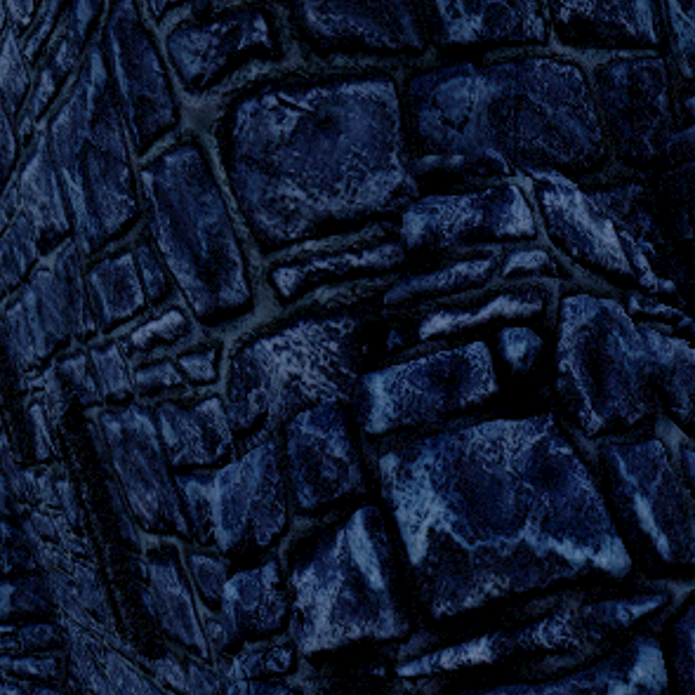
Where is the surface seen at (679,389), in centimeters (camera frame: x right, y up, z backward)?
(128, -16, -274)

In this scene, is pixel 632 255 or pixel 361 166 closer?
pixel 361 166

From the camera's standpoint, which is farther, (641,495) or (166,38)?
(166,38)

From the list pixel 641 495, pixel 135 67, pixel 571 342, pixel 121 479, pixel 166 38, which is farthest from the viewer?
pixel 121 479

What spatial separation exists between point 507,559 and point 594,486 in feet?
1.21

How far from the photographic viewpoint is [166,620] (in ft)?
17.1

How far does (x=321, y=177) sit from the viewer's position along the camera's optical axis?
2724 mm

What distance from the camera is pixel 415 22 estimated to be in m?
2.94

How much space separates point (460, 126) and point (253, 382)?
1.33 meters

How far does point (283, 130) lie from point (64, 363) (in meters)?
3.48

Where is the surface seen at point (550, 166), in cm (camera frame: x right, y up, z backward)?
(91, 81, -324)

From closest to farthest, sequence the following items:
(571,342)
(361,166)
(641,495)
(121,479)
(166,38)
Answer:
(641,495)
(571,342)
(361,166)
(166,38)
(121,479)

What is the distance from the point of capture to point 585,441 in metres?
2.45

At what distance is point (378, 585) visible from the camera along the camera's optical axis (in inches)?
96.4

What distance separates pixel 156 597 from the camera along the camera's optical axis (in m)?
5.25

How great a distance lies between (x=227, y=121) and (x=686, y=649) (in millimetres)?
2365

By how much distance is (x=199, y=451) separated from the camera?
12.6ft

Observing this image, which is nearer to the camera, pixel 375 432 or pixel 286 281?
pixel 375 432

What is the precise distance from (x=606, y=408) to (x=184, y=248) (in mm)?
1880

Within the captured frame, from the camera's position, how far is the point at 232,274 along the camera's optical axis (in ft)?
9.89

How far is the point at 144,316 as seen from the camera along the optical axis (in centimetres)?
398

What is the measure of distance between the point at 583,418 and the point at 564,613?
2.07 feet

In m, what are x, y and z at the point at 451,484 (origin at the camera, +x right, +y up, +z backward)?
(0.34, -0.44, -2.42)
